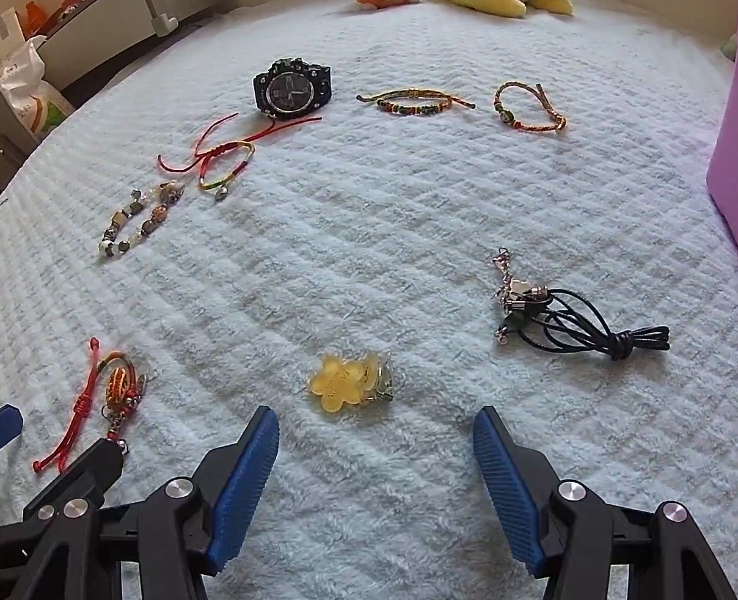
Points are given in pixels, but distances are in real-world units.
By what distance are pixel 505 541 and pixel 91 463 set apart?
0.145m

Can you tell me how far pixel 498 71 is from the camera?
0.293 m

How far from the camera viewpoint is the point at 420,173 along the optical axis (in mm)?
202

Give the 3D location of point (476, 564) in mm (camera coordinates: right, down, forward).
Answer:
(33, 81, 92)

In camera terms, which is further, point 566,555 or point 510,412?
point 510,412

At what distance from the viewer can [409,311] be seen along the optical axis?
0.149 metres

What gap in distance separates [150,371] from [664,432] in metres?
0.221

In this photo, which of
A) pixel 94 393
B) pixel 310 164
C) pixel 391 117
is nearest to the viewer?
pixel 94 393

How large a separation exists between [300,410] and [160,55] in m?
0.946

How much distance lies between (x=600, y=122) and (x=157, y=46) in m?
1.051

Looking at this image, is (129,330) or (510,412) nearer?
(510,412)

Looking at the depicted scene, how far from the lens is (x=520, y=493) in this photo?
0.074 meters

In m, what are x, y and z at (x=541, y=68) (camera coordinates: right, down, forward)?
(0.169, -0.235, 0.295)

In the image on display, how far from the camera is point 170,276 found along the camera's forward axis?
0.612 ft

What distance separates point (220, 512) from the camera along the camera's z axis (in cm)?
6.8

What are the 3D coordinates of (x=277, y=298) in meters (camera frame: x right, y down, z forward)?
(-0.041, -0.001, 0.163)

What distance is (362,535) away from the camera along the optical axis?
0.103 metres

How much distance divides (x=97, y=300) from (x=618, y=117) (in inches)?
15.97

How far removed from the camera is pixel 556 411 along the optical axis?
117 mm

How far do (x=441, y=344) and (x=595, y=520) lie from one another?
0.088 m

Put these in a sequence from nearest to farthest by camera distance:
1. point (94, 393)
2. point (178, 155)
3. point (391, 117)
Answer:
point (94, 393), point (391, 117), point (178, 155)

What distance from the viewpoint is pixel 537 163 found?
7.87 inches

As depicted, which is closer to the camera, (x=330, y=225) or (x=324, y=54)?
(x=330, y=225)
